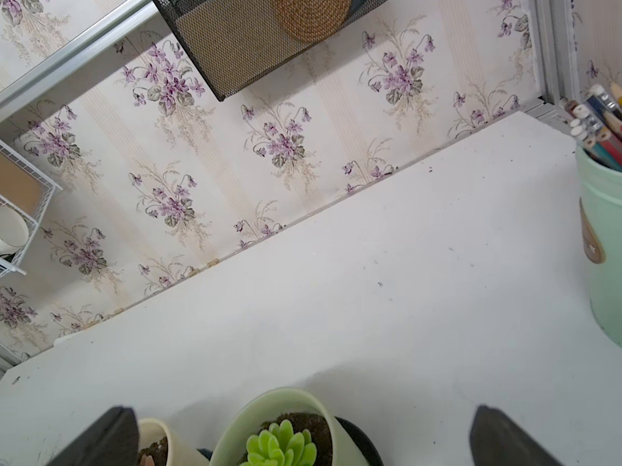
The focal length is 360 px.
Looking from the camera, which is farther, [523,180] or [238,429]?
[523,180]

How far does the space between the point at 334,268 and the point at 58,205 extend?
52.5 centimetres

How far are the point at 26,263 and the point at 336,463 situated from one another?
75.7 cm

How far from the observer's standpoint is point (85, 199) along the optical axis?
2.122ft

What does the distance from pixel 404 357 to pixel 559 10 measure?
519 millimetres

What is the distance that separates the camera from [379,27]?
0.56 metres

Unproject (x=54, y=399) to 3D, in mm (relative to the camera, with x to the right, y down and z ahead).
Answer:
(-437, 263, 607)

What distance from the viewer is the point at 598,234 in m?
0.25

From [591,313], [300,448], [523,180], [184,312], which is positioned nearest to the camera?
[300,448]

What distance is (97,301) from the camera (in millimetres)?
755

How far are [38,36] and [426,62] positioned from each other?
1.956 ft

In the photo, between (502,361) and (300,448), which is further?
(502,361)

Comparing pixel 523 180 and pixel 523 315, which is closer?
pixel 523 315

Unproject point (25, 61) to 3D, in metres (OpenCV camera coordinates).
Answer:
(-0.438, -0.246, 0.528)

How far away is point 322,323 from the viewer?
44.9 centimetres

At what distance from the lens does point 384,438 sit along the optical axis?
32.3cm

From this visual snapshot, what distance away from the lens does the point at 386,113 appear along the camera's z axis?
62.0cm

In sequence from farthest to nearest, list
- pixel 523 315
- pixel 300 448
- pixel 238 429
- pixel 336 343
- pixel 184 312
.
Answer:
pixel 184 312 > pixel 336 343 > pixel 523 315 > pixel 238 429 > pixel 300 448

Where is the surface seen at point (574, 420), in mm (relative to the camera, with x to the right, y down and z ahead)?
(190, 126, 274)

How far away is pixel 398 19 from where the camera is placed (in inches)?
21.72

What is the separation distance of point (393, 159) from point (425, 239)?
0.747ft

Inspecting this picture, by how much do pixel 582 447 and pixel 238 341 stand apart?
371mm

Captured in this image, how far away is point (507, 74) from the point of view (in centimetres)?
60.4
